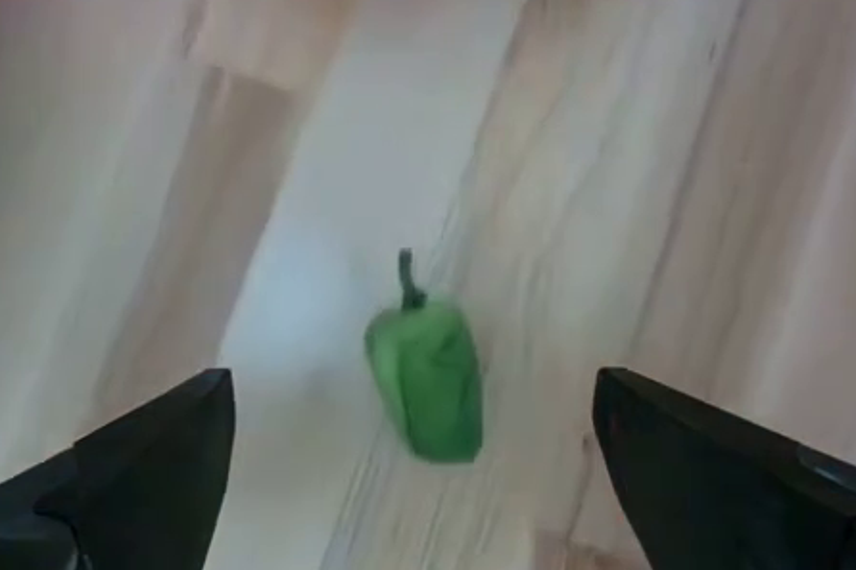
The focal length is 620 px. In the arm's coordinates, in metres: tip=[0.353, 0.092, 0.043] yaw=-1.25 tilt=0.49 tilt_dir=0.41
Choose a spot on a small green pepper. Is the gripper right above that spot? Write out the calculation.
Small green pepper: pixel (427, 373)
Spot straight below the gripper: (410, 396)
Gap right in the picture ≈ 0.004 m
Gap up in the picture ≈ 0.005 m
Picture right, in the arm's axes = (cos(yaw), sin(yaw)) = (cos(-1.25), sin(-1.25)) = (0.315, -0.949)
Picture up, in the arm's axes = (-sin(yaw), cos(yaw)) = (0.949, 0.315)
Move = gap right × picture right + gap up × picture up = 0.004 × (0.315, -0.949) + 0.005 × (0.949, 0.315) = (0.006, -0.002) m
New position = tip + move = (0.353, 0.092) + (0.006, -0.002) = (0.359, 0.090) m
Length of the move = √(0.006² + (-0.002)²) = 0.006 m
Lined up (within 0.02 m)? 0.006 < 0.02, so yes
